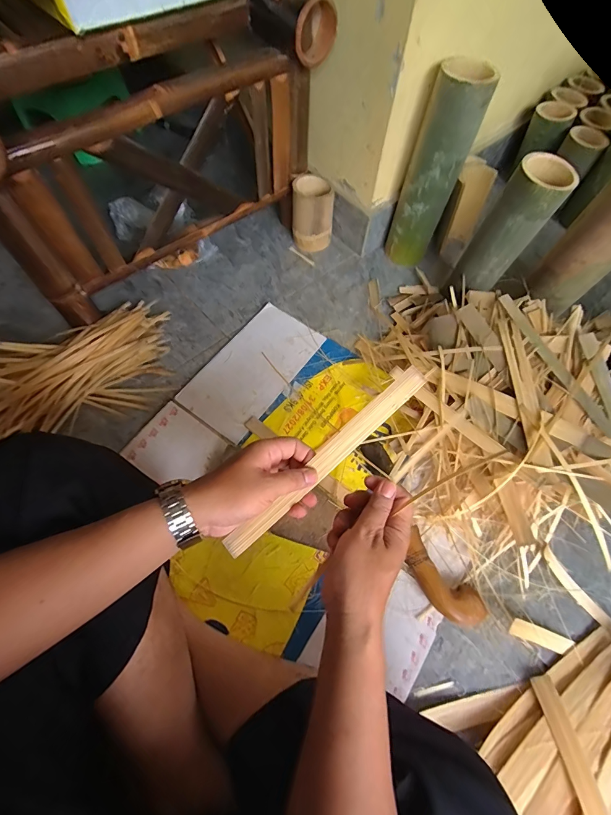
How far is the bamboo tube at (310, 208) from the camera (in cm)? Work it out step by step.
Edge pixels: (312, 174), (312, 253)
Real size ~ 17.4 cm
Size in the image = 253 - 174 = 79 px
Focal length ~ 360 px
Depth = focal length * real size / size in the image = 360 * 17.4 / 79 = 79.3 cm
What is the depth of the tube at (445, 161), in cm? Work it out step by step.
Edge pixels: (473, 58), (404, 266)
Real size ~ 41.8 cm
Size in the image = sqrt((473 - 404)**2 + (266 - 58)**2) = 219 px
Depth = focal length * real size / size in the image = 360 * 41.8 / 219 = 68.7 cm
